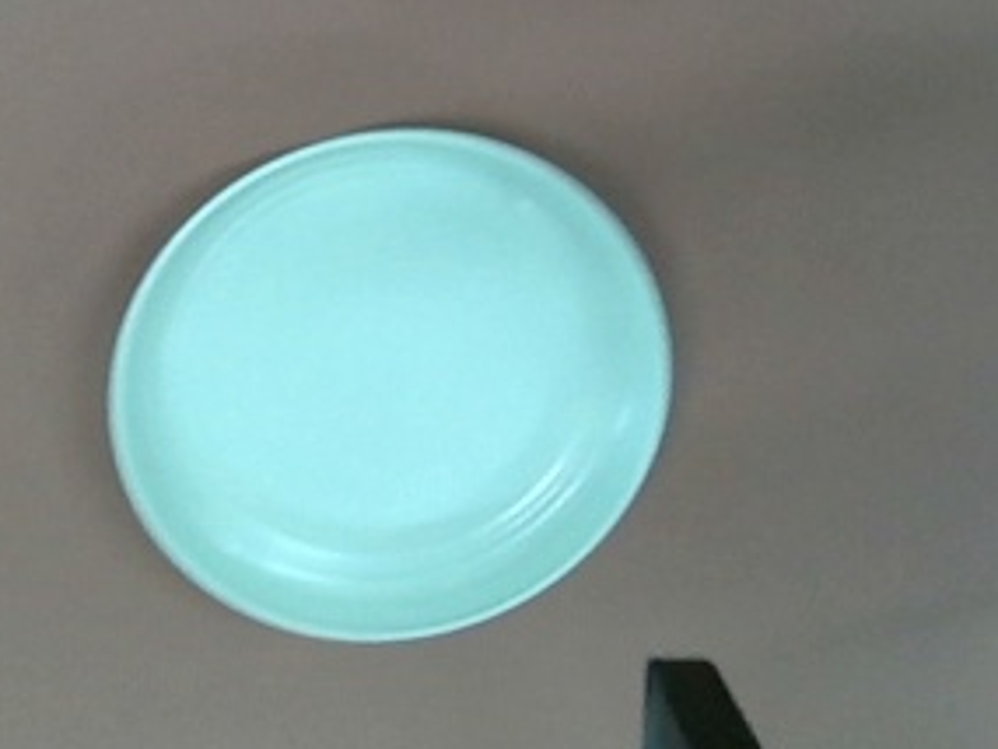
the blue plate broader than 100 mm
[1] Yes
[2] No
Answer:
1
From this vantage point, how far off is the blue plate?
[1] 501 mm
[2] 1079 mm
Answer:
1
